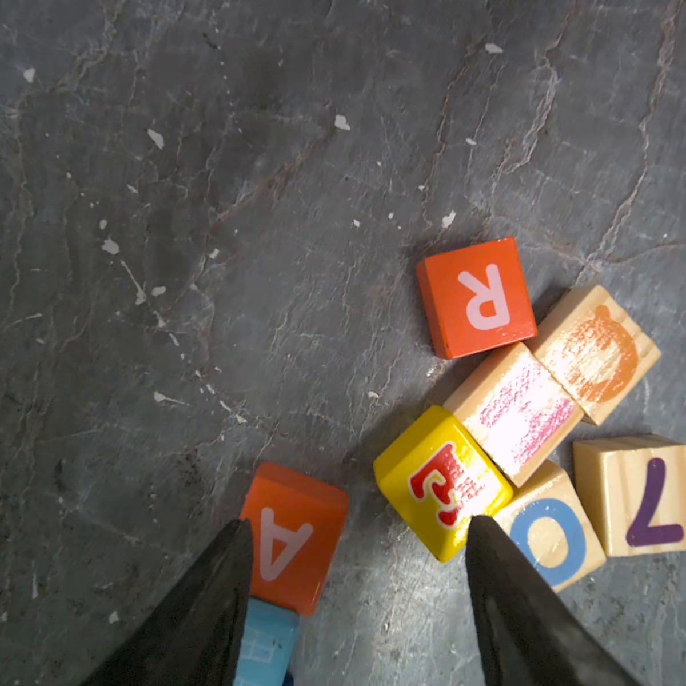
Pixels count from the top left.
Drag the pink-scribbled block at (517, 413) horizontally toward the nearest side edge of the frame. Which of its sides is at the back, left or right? left
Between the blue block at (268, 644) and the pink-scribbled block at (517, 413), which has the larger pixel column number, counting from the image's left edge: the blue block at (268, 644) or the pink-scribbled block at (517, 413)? the pink-scribbled block
